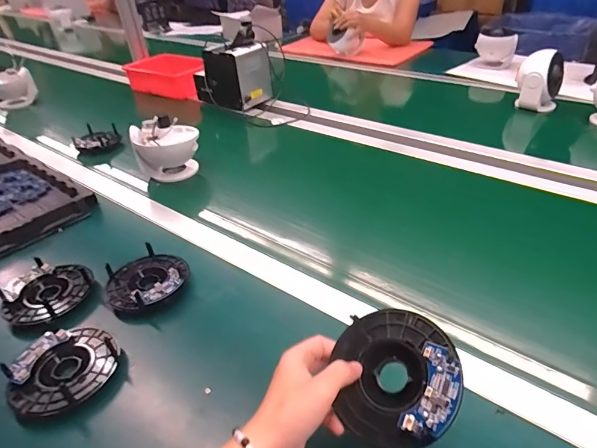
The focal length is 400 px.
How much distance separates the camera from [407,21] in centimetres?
167.6

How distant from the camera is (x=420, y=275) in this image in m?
1.066

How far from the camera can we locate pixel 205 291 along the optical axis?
0.520m

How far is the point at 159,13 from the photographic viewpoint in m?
2.440

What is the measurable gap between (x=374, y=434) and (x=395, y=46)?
5.315 feet

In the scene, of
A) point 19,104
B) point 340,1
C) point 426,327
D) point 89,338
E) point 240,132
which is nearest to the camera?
point 426,327

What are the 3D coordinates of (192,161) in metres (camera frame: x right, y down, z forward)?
(-0.215, -0.127, 0.829)

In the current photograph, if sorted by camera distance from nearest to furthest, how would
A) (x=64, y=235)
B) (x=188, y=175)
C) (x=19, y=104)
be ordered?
(x=64, y=235), (x=188, y=175), (x=19, y=104)

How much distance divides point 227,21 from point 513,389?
193.3 centimetres

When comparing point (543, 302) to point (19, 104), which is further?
point (19, 104)

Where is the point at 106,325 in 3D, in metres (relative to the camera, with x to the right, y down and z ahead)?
(-0.235, 0.126, 0.504)

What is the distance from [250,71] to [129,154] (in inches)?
14.91

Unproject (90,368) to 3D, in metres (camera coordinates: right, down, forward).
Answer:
(-0.214, 0.150, 0.422)

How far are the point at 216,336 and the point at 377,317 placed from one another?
21.6 cm

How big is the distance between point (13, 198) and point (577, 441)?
90.0cm

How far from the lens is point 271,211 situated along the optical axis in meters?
0.894

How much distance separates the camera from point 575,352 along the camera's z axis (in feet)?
2.778

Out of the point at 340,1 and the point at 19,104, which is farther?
the point at 340,1

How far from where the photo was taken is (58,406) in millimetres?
391

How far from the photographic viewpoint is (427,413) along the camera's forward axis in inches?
10.70

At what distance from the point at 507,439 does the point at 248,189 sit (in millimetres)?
681

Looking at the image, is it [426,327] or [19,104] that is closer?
[426,327]

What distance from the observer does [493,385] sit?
1.272ft
